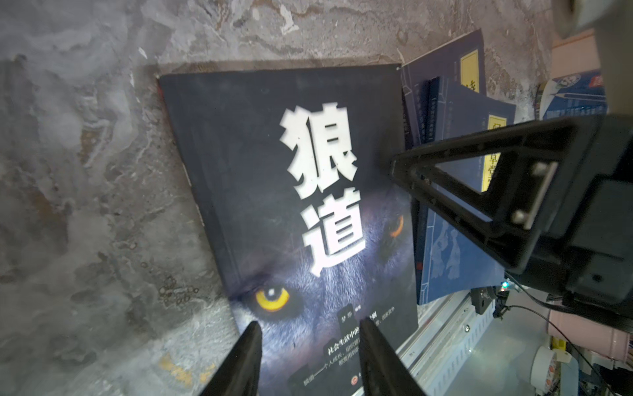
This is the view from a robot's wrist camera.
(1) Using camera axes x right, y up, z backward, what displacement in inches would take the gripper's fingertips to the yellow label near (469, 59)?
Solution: 5.7, 6.8, -4.2
